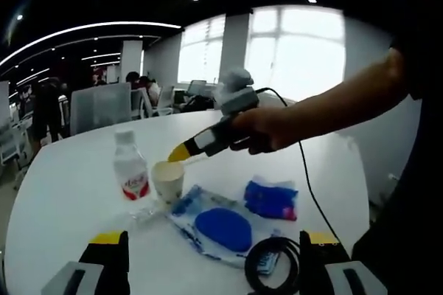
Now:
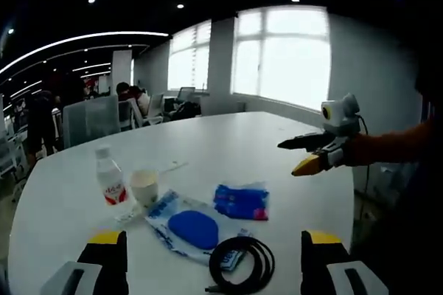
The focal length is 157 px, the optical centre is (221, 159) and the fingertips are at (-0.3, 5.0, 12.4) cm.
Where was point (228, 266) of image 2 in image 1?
[266, 269]
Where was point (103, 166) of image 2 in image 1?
[124, 154]
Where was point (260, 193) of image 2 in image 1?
[290, 192]
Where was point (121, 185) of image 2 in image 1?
[144, 178]
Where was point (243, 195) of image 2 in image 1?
[275, 193]
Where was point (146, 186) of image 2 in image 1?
[172, 179]
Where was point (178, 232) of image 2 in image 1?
[208, 232]
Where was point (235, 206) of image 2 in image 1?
[266, 205]
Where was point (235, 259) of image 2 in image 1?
[273, 262]
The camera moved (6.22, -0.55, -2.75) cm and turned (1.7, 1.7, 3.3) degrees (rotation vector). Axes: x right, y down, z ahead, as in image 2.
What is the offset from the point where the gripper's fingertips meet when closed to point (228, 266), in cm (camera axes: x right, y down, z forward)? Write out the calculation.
In image 1: (266, 269)
Lens distortion: too large to triangulate
Depth ≈ 22.0 cm
Right of the camera ≈ 1.2 cm
Down from the camera ≈ 18.0 cm
From the fingertips = (right, down, depth) - fingertips = (1.2, 18.0, 22.0) - (-0.3, 5.0, 12.4) = (1.5, 13.0, 9.6) cm
Between the fingers? no
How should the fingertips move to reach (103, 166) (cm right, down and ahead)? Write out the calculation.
In image 1: (124, 154)
Lens distortion: too large to triangulate
Depth ≈ 22.4 cm
Right of the camera ≈ -21.2 cm
Down from the camera ≈ 1.2 cm
From the fingertips = (right, down, depth) - fingertips = (-21.2, 1.2, 22.4) - (-0.3, 5.0, 12.4) = (-20.9, -3.8, 10.0) cm
Between the fingers? no
